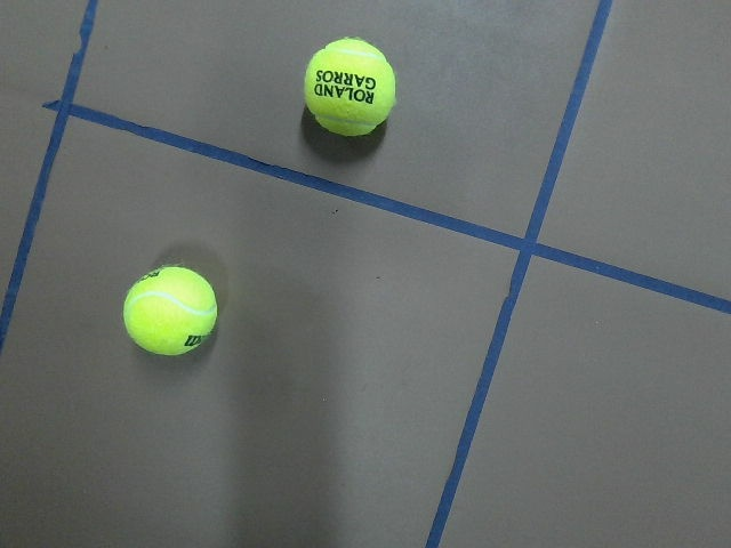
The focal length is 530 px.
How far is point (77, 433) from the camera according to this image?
17.79 inches

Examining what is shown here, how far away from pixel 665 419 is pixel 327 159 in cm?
35.2

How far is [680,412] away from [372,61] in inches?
14.66

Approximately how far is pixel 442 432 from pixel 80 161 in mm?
379

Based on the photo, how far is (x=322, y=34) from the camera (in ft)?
1.415

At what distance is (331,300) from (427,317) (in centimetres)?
8.1

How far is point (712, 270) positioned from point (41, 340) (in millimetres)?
562

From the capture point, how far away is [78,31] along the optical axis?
1.437 ft

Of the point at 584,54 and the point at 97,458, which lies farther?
the point at 97,458

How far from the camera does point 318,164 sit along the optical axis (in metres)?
0.436

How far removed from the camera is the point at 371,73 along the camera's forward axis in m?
0.371

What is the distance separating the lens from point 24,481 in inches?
17.91

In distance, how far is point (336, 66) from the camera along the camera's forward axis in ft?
1.214

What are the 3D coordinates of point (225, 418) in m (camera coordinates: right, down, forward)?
(-0.120, 0.124, 0.447)

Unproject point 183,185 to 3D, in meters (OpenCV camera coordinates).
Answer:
(-0.153, -0.072, 0.440)

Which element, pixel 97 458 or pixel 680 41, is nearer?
pixel 680 41

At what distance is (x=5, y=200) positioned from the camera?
1.463 feet

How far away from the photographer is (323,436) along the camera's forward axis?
1.461ft

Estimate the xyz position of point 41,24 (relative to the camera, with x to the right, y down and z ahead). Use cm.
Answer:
(-27.2, -20.7, 43.9)

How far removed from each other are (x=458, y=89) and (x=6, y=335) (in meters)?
0.434
